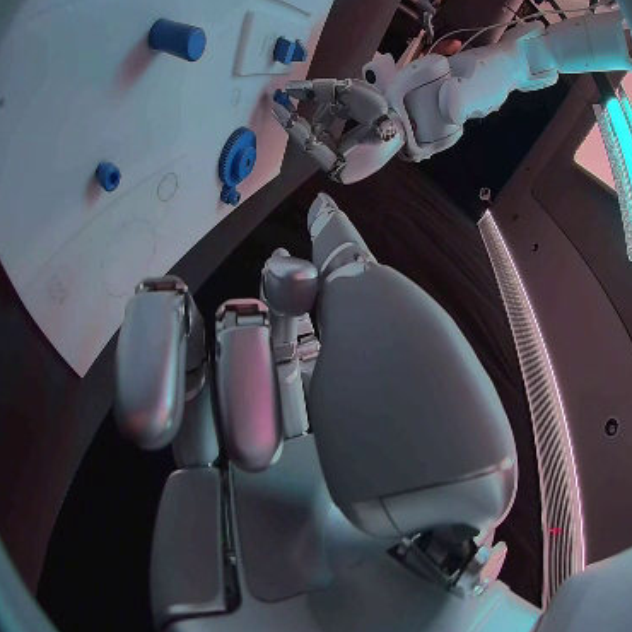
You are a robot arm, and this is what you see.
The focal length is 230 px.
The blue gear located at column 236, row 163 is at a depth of 23cm.
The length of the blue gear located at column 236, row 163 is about 8cm.
